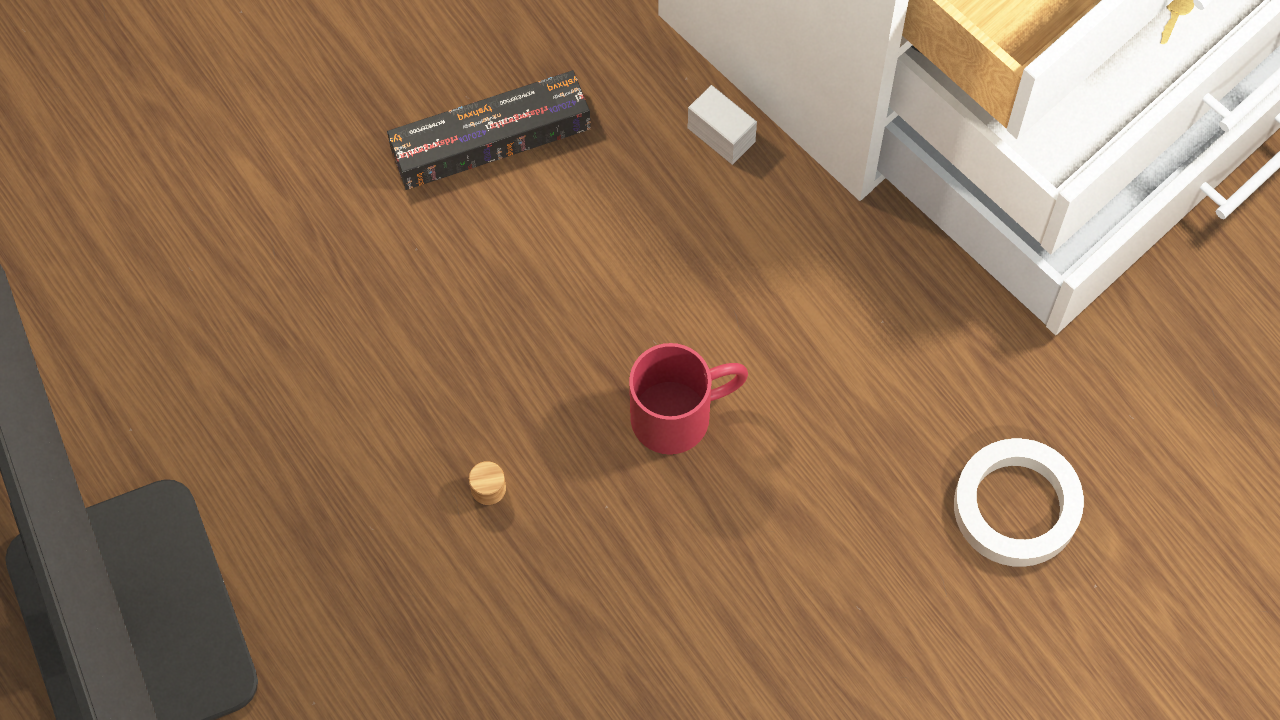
depth reading for the box @ [489, 129]: 2.26 m
the block @ [722, 124] depth value: 2.25 m
distance camera to the mug @ [675, 396]: 2.20 m
the box @ [489, 129] → the mug @ [675, 396] length: 0.30 m
point-to-point distance the block @ [722, 124]–the point at [1119, 137]: 0.39 m
range the point at [1059, 646] to the point at [384, 715]: 0.58 m
depth to the point at [27, 595]: 2.13 m
